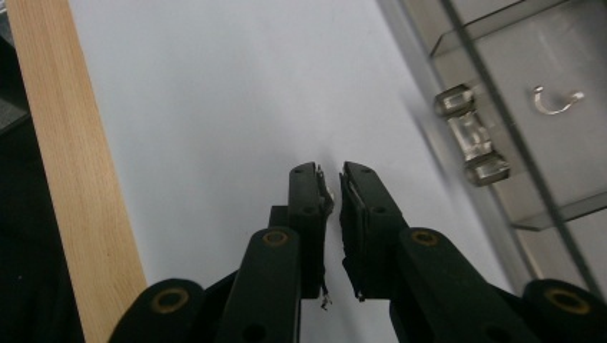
From the camera, how far is the tinted wall seen at column 517, row 59? 119 millimetres
I need to know which is nearer the camera, pixel column 148, row 269 or pixel column 367, row 172. pixel column 367, row 172
What's the distance from my viewpoint to the little metal hook seen at column 577, row 95? 115 millimetres
what is distance between the tinted wall seen at column 517, row 59 and the little metal hook seen at column 577, row 95 25 millimetres
